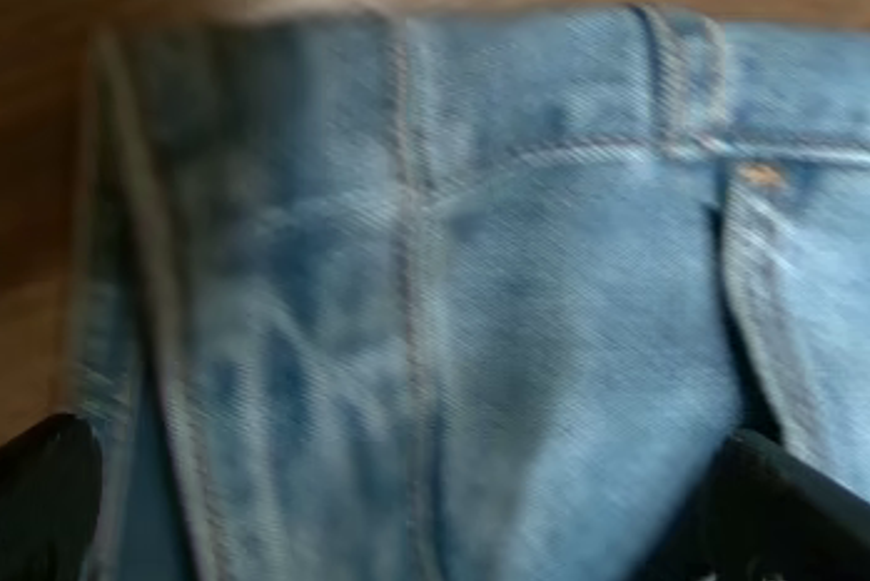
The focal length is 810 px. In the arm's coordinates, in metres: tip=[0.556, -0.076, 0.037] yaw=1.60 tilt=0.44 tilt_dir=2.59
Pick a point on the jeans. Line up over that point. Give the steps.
Jeans: at (497, 250)
Going straight down, the gripper lands at: (343, 358)
Offset right in the picture ≈ 0.027 m
Offset up in the picture ≈ 0.017 m
Picture right, in the arm's axes = (cos(yaw), sin(yaw)) = (cos(1.60), sin(1.60)) = (-0.029, 1.000)
Picture up, in the arm's axes = (-sin(yaw), cos(yaw)) = (-1.000, -0.029)
Move = offset right × picture right + offset up × picture up = 0.027 × (-0.029, 1.000) + 0.017 × (-1.000, -0.029) = (-0.018, 0.027) m
Goal = tip + move = (0.556, -0.076) + (-0.018, 0.027) = (0.538, -0.049) m
Distance to move = √((-0.018)² + 0.027²) = 0.032 m
Already lined up (within 0.02 m)? 0.032 ≥ 0.02, so no
